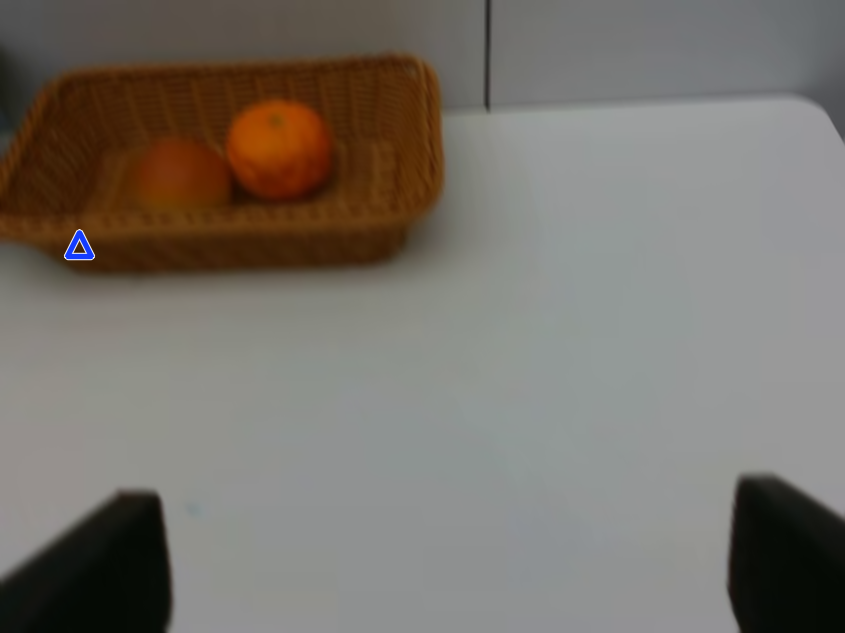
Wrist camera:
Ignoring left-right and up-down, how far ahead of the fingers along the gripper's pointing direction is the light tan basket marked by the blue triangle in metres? 0.372 m.
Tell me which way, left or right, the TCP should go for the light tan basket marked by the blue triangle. Left.
